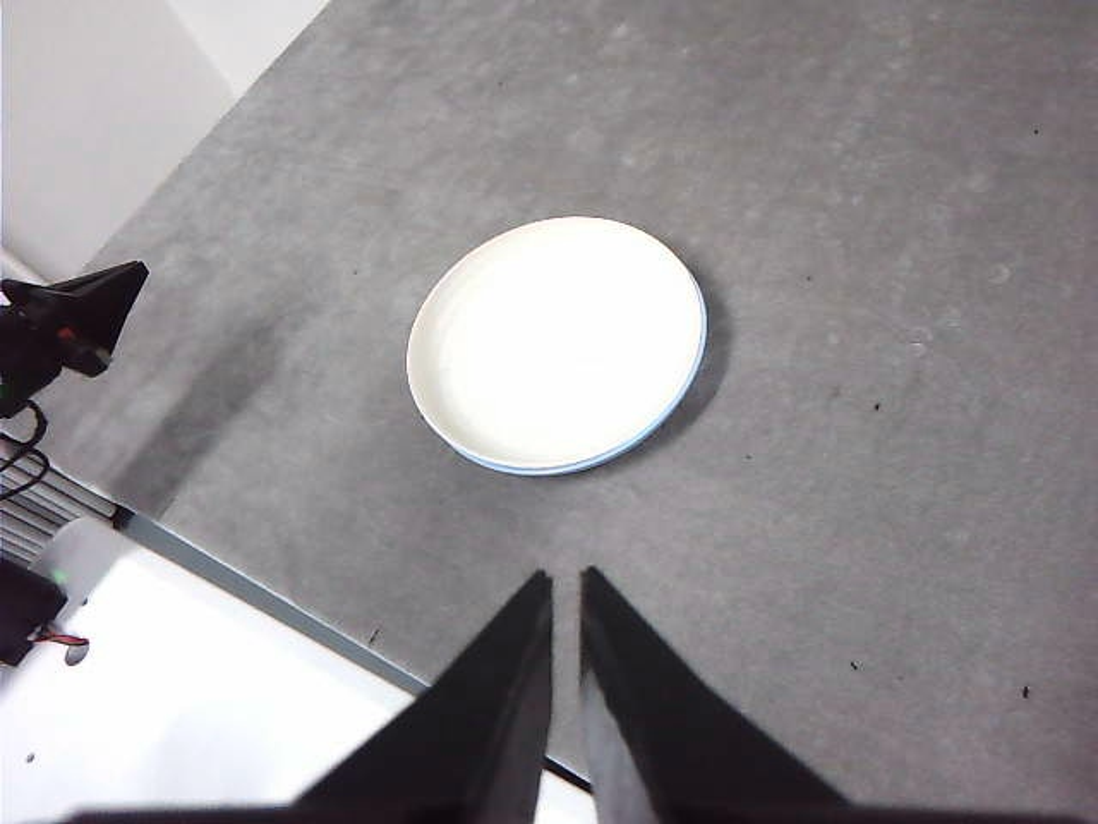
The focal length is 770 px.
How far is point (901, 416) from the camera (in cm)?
44.0
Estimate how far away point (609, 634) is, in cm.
9.8
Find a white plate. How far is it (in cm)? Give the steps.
Location: (555, 347)
Opposite edges: (454, 447), (659, 242)
Size in the image = sqrt((659 - 454)^2 + (447 - 242)^2) = 290 px
Actual size: about 19.6 cm
Depth = focal length * actual size / size in the image = 770 * 19.6 / 290 = 52.0 cm
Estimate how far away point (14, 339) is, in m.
0.481
